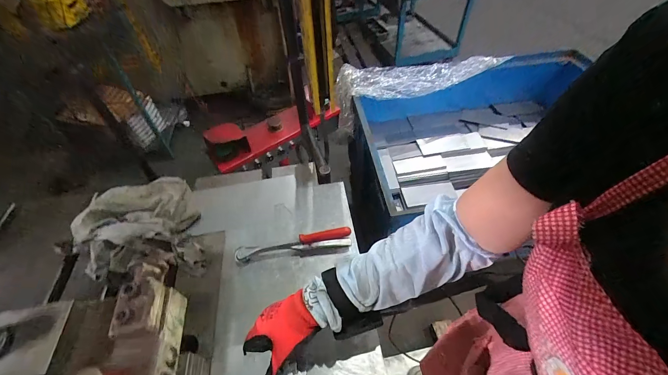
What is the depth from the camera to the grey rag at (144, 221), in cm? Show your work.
Edges: (72, 248), (203, 249)
Physical size across the view ≈ 25.0 cm
Size in pixels = √((203 − 72)² + (249 − 248)²) = 131 px
Focal length ≈ 280 px
Distance from the camera = focal length × physical size ÷ size in pixels = 280 × 25.0 ÷ 131 = 53.4 cm
